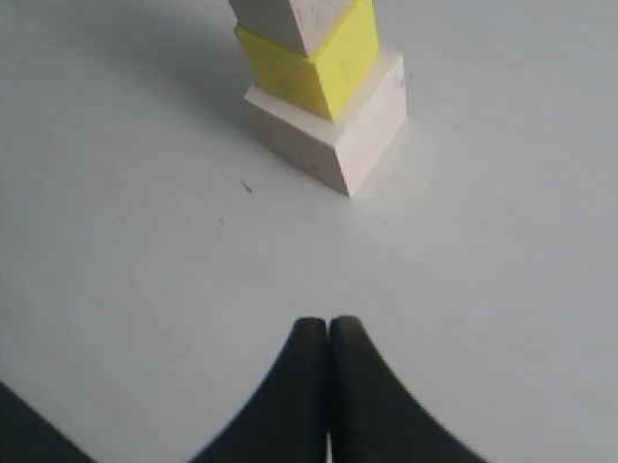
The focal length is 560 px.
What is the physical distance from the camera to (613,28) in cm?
43.3

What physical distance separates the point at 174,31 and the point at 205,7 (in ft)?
0.121

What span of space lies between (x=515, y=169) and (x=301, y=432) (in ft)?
1.225

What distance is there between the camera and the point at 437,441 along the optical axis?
0.244 feet

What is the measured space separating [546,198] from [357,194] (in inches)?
5.30

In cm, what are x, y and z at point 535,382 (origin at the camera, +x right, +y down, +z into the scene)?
(14.2, 9.5, 35.9)

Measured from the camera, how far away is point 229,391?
396mm

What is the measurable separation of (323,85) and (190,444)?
0.826 ft

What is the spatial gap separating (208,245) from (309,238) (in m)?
0.079

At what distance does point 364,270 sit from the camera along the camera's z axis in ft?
1.333

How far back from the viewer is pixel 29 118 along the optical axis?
520 mm

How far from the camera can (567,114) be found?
0.416 metres

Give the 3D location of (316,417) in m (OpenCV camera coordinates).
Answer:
(0.001, 0.027, 0.082)

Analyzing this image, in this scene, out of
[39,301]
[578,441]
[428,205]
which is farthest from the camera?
[39,301]

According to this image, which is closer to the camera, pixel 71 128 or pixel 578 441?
pixel 578 441

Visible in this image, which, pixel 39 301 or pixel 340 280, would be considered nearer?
pixel 340 280

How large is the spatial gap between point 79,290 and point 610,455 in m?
0.381

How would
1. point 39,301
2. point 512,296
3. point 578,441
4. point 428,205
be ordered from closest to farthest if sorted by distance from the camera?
point 578,441, point 512,296, point 428,205, point 39,301

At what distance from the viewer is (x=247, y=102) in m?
0.385

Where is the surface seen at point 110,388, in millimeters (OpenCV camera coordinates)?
(-141, 111, 415)

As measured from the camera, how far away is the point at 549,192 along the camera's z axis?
0.399m

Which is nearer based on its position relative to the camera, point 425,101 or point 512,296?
point 512,296

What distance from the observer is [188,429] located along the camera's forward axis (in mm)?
393
